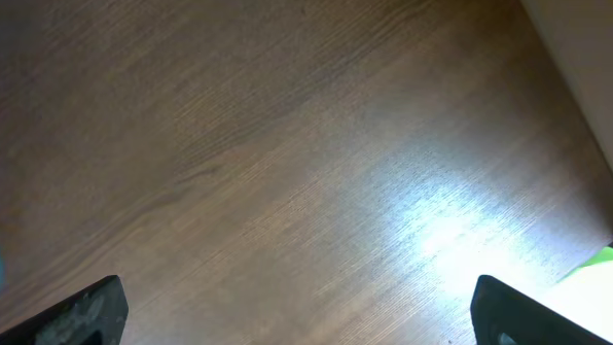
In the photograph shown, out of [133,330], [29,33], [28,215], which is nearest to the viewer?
[29,33]

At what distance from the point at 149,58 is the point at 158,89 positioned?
31 mm

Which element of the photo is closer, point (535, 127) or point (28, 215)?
point (28, 215)

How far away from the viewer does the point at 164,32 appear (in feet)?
1.078

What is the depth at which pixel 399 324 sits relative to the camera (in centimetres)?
41.6

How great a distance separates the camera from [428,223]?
39.9cm

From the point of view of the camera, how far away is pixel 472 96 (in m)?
0.383

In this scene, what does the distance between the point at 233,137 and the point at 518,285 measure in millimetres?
404

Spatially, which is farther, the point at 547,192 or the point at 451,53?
the point at 547,192

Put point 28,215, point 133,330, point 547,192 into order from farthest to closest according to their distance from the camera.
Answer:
1. point 547,192
2. point 133,330
3. point 28,215

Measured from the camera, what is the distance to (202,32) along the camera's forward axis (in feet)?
1.093

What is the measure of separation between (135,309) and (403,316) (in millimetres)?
317

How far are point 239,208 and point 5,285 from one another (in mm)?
258

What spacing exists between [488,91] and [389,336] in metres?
0.318

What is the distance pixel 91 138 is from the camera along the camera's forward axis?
0.335m

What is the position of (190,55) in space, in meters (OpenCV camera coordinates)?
(-0.117, -0.119, 0.335)

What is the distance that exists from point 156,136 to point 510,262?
44.9cm

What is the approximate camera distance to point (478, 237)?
412mm

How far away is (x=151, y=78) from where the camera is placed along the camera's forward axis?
0.334 meters

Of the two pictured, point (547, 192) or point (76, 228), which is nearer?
point (76, 228)

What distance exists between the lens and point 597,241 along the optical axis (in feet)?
1.438

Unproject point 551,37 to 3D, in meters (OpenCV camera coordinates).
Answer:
(0.278, -0.153, 0.377)

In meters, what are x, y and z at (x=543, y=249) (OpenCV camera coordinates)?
(0.304, 0.099, 0.428)
